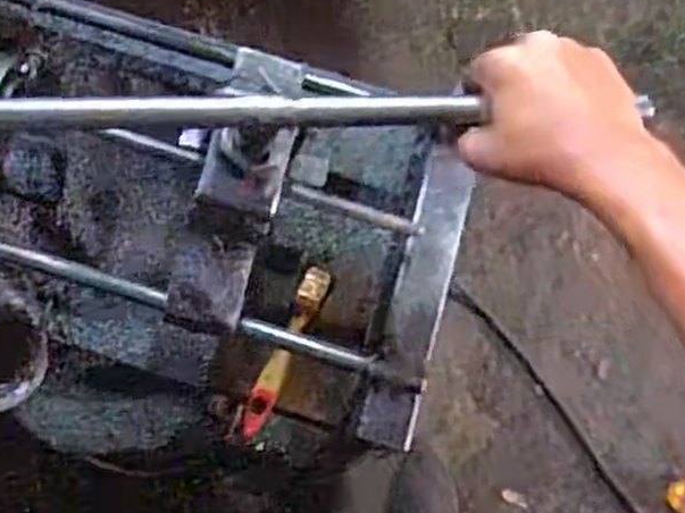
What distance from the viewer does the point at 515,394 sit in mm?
1384

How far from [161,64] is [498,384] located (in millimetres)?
850

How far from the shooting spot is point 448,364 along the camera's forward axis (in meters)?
1.389

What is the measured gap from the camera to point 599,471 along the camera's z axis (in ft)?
4.437

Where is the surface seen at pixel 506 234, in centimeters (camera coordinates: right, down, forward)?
(25.4, -3.8, 136.8)

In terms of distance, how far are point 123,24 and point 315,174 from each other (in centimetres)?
20.9

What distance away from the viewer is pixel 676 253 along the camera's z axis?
414 mm

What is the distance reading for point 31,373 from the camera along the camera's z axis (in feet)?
2.216

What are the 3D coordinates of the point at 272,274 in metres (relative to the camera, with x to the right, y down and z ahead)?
(-0.060, 0.014, 0.694)

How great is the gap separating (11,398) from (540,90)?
472mm

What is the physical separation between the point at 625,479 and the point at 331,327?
2.646ft

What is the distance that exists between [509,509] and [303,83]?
92.0cm

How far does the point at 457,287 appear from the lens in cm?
139.0

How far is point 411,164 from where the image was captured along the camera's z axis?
0.743 metres

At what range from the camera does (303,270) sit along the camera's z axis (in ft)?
2.315

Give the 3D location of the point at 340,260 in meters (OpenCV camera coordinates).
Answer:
(-0.004, 0.002, 0.718)

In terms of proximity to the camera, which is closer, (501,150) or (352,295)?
(501,150)

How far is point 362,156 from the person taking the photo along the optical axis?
736 mm

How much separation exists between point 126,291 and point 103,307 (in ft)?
0.352
